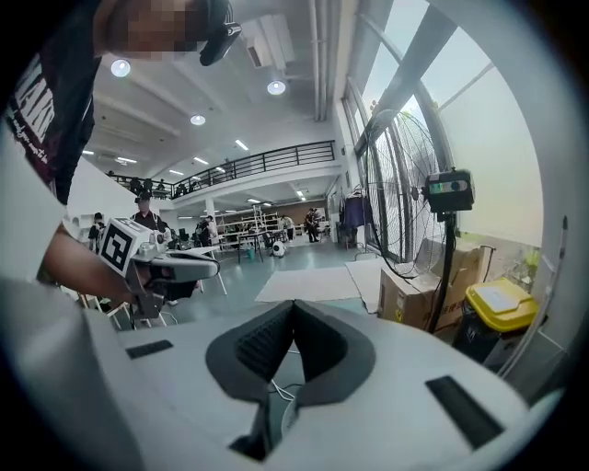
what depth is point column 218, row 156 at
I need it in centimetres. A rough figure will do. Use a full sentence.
In camera coordinates, point column 218, row 156 has a depth of 542 centimetres.

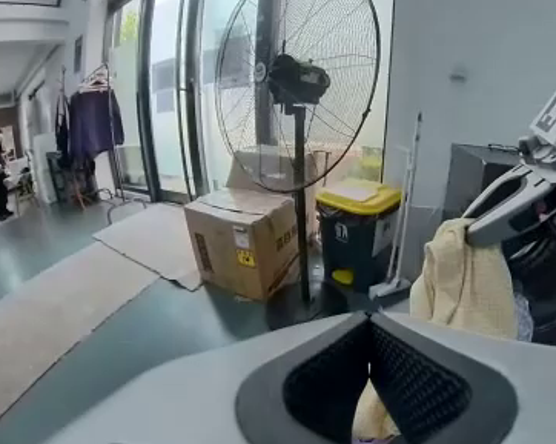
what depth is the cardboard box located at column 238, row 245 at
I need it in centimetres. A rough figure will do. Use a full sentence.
In camera coordinates, the cardboard box located at column 238, row 245 has a depth of 114 centimetres.

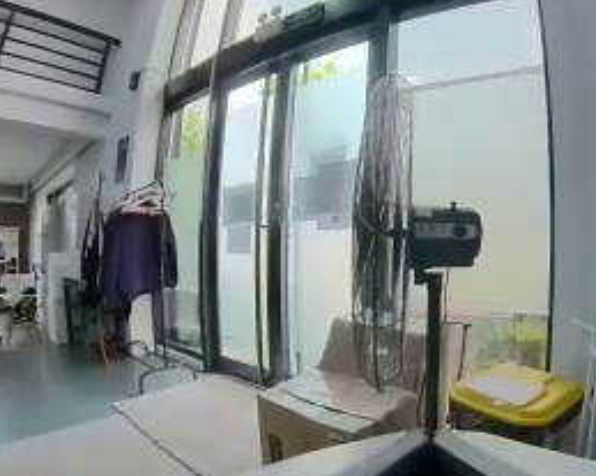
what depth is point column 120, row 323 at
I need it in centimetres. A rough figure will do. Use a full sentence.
In camera coordinates, point column 120, row 323 has a depth of 338 centimetres.

